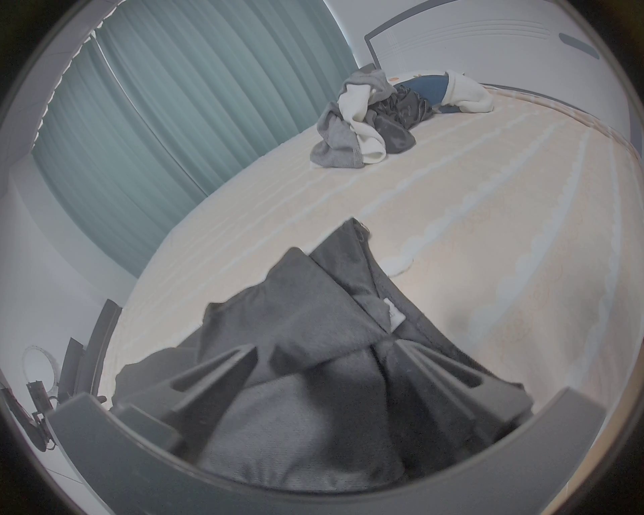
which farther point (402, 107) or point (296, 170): point (296, 170)
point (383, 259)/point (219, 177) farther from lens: point (219, 177)
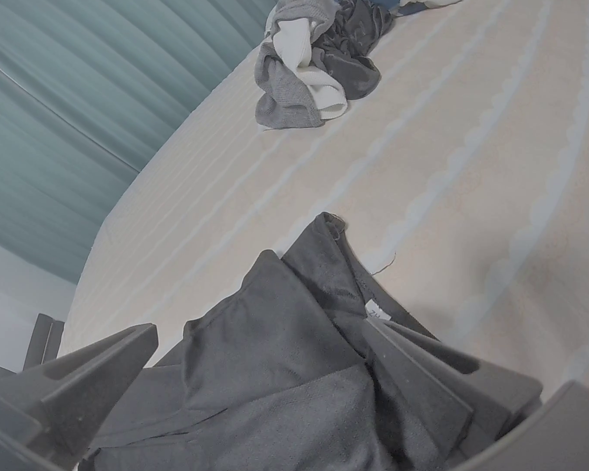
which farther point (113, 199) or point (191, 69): point (113, 199)
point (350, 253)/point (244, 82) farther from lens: point (244, 82)
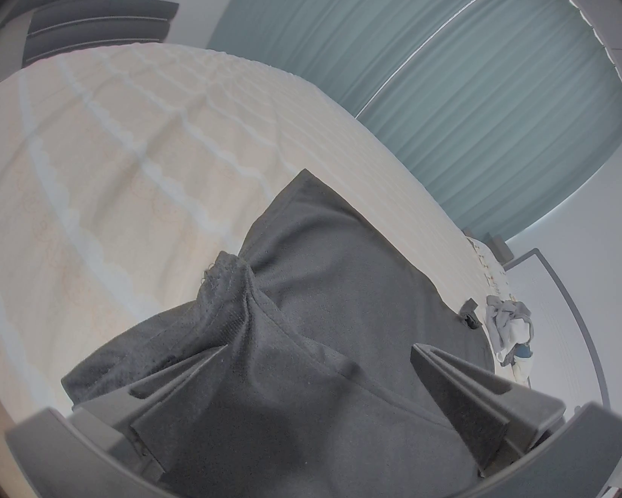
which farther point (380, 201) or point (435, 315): point (380, 201)
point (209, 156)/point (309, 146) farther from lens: point (309, 146)
